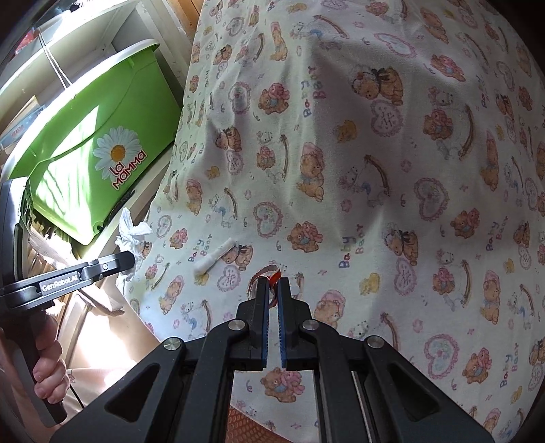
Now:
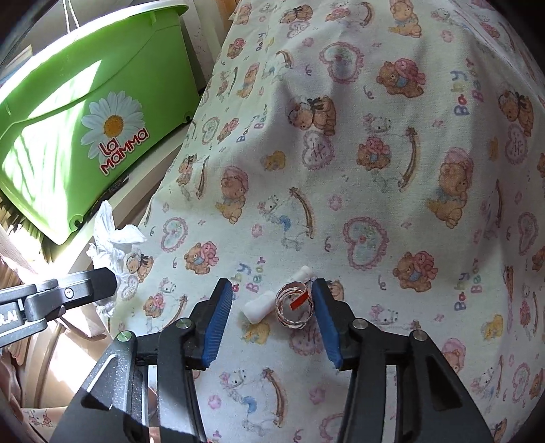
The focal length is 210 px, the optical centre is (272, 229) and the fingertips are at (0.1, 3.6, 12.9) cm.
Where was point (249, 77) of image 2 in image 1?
[202, 110]
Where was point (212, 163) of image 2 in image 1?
[180, 178]
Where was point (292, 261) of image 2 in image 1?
[225, 235]
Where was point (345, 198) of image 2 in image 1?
[252, 191]
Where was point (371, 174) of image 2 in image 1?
[266, 172]
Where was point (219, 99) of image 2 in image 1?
[188, 126]
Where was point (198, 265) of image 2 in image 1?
[176, 243]
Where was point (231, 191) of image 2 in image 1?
[193, 194]
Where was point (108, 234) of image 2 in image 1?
[128, 230]
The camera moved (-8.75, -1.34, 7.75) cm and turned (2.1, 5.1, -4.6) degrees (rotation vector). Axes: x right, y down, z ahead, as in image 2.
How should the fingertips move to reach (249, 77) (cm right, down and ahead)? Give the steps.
Same point in image 1: (202, 110)
Lens distortion: too large to triangulate
Depth by eye ~ 17.7 cm
Right of the camera ~ -2.3 cm
Down from the camera ~ -15.9 cm
From the fingertips = (right, down, depth) - fingertips = (-2.3, -15.9, 17.7) - (0.1, 3.6, 12.9) = (-2.4, -19.5, 4.8) cm
Between the fingers? no
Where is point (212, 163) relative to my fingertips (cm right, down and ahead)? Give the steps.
Same point in image 1: (180, 178)
Lens distortion: too large to triangulate
Depth by eye ~ 16.6 cm
Right of the camera ~ -5.1 cm
Down from the camera ~ -5.6 cm
From the fingertips = (right, down, depth) - fingertips = (-5.1, -5.6, 16.6) - (0.1, 3.6, 12.9) = (-5.2, -9.2, 3.7) cm
Between the fingers? no
